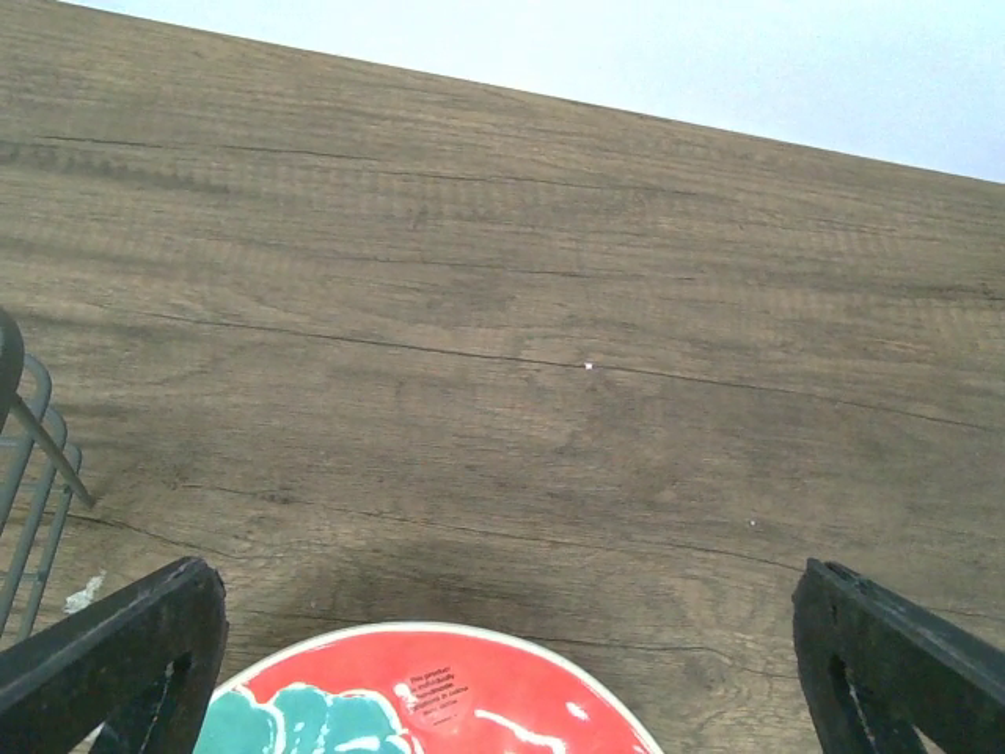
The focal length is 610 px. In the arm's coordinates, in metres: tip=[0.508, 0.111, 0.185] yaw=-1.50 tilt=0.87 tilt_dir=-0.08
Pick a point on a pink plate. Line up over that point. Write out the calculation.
Pink plate: at (385, 687)
Going straight down, the gripper lands at: (441, 623)
Offset right in the image ≈ -0.018 m
Offset up in the image ≈ -0.021 m
Image right, in the arm's axes = (cos(yaw), sin(yaw)) = (cos(-1.50), sin(-1.50)) = (0.071, -0.997)
Image up, in the arm's axes = (-sin(yaw), cos(yaw)) = (0.997, 0.071)
Move = offset right × image right + offset up × image up = -0.018 × (0.071, -0.997) + (-0.021) × (0.997, 0.071) = (-0.022, 0.016) m
New position = tip + move = (0.508, 0.111) + (-0.022, 0.016) = (0.486, 0.127) m
Length of the move = √((-0.022)² + 0.016²) = 0.027 m
Lined up before the move (within 0.02 m)? 0.027 ≥ 0.02, so no
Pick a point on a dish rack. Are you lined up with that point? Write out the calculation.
Dish rack: at (40, 486)
Going straight down, the gripper lands at: (441, 623)
Offset right in the image ≈ -0.155 m
Offset up in the image ≈ 0.046 m
Image right, in the arm's axes = (cos(yaw), sin(yaw)) = (cos(-1.50), sin(-1.50)) = (0.071, -0.997)
Image up, in the arm's axes = (-sin(yaw), cos(yaw)) = (0.997, 0.071)
Move = offset right × image right + offset up × image up = -0.155 × (0.071, -0.997) + 0.046 × (0.997, 0.071) = (0.035, 0.158) m
New position = tip + move = (0.508, 0.111) + (0.035, 0.158) = (0.543, 0.269) m
Length of the move = √(0.035² + 0.158²) = 0.162 m
Lined up (within 0.02 m)? 0.162 ≥ 0.02, so no
